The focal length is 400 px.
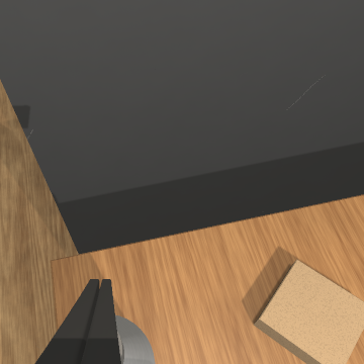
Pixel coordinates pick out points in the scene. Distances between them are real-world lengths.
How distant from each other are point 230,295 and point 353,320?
10.0cm

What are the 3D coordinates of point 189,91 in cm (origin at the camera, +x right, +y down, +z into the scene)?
(0.8, -10.1, 45.3)

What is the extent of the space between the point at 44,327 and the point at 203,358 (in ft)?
2.743

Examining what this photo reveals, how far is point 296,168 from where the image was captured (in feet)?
2.204

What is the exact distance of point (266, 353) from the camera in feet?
1.153

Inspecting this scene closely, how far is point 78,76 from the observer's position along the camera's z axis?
39.0 centimetres

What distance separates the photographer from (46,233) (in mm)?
1190

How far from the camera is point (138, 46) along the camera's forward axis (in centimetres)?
38.2

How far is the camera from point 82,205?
1.954 ft

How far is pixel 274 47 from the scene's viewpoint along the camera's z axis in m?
0.434

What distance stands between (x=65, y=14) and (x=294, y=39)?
0.236 m

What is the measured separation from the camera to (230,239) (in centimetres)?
40.5

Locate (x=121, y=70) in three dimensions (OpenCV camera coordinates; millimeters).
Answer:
(-60, -112, 400)

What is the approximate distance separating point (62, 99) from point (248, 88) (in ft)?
0.693

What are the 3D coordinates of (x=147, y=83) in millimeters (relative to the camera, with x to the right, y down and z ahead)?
(-37, -104, 425)

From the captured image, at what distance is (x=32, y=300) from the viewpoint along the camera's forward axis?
1.083 meters
